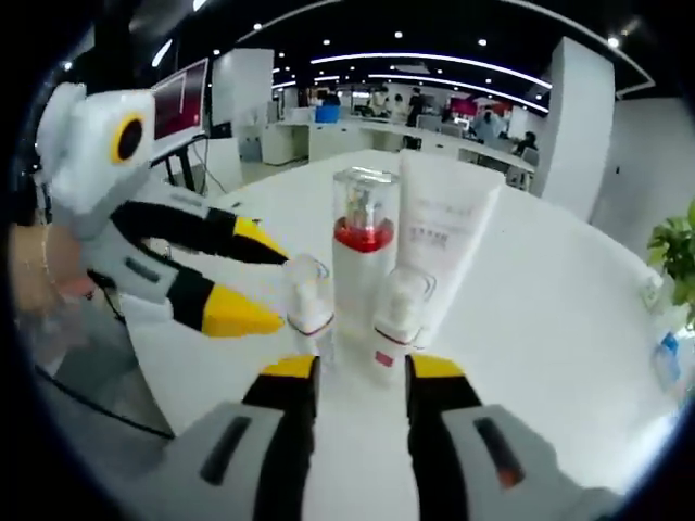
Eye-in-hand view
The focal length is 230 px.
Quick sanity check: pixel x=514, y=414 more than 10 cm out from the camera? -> Yes.
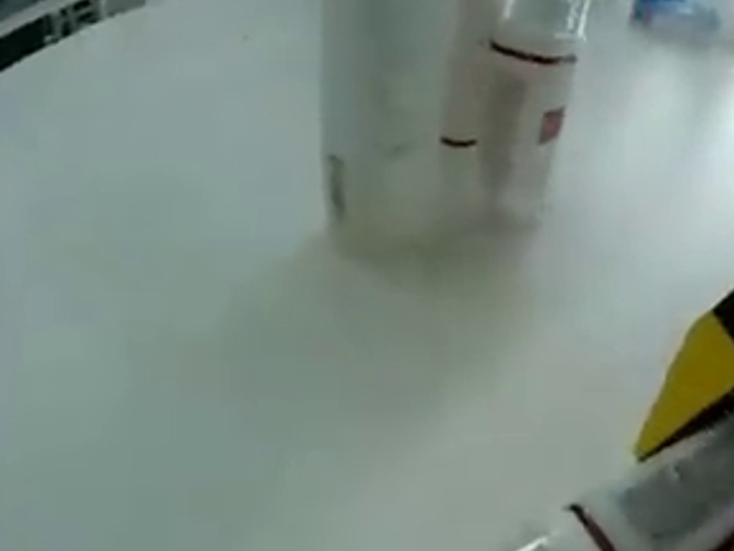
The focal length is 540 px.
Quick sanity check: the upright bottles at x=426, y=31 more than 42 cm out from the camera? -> No.
